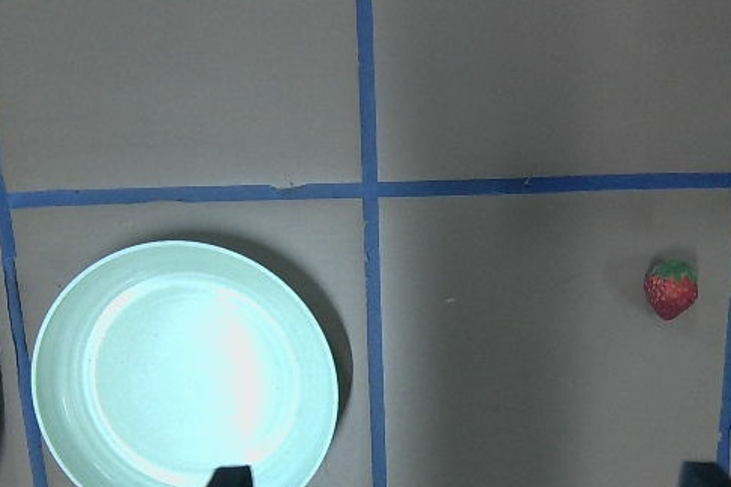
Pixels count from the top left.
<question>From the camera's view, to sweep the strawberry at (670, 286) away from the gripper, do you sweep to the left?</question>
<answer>no</answer>
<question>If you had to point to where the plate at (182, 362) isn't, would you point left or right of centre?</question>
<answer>right</answer>
